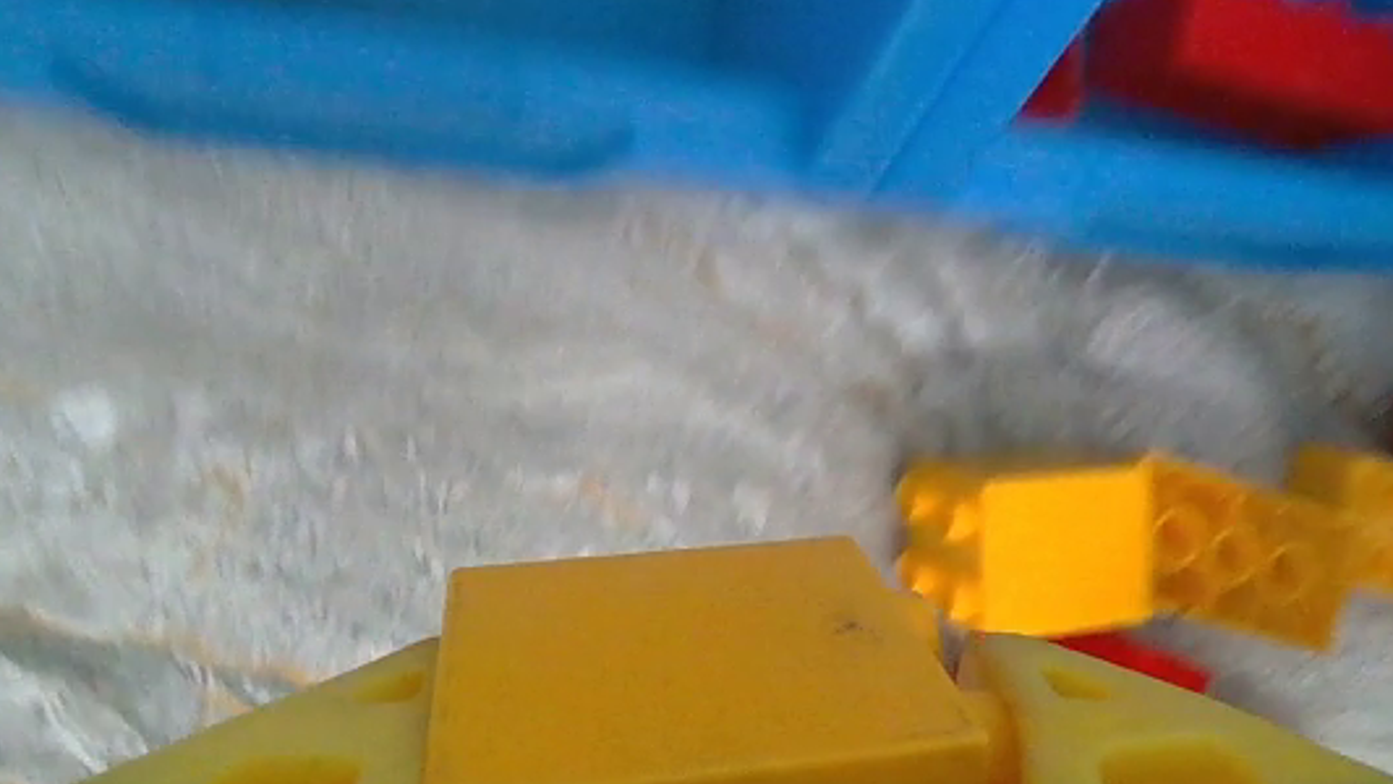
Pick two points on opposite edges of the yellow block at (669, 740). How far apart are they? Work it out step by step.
Real size ≈ 3.7 cm
Endpoints: (429, 740), (986, 740)
Size in pixels = 986 - 429 = 557 px
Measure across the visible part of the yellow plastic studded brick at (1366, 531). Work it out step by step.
Real size ≈ 3.0 cm
Endpoints: (1354, 581), (1385, 457)
Size in pixels = √((1385 - 1354)² + (581 - 457)²) = 128 px
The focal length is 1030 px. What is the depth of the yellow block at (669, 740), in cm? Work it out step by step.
Depth = focal length × real size / size in pixels = 1030 × 3.7 / 557 = 6.8 cm
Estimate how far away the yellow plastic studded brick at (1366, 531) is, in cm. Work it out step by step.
Depth = focal length × real size / size in pixels = 1030 × 3.0 / 128 = 24.1 cm
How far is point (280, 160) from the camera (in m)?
0.187
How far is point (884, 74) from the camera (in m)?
0.136
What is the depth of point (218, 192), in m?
0.185
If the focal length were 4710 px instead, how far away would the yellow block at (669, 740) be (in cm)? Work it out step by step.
Depth = focal length × real size / size in pixels = 4710 × 3.7 / 557 = 31.3 cm
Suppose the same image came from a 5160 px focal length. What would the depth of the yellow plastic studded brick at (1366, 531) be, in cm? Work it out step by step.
Depth = focal length × real size / size in pixels = 5160 × 3.0 / 128 = 120.9 cm
